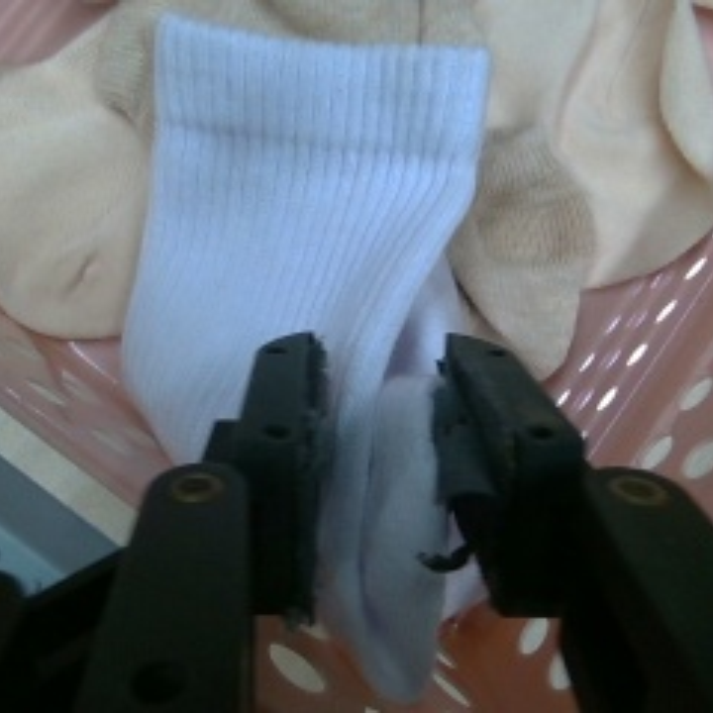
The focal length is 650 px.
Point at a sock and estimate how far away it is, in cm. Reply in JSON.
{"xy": [49, 152], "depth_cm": 15.4}
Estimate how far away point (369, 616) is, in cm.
8.7
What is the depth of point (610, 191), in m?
0.154
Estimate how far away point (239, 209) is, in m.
0.135
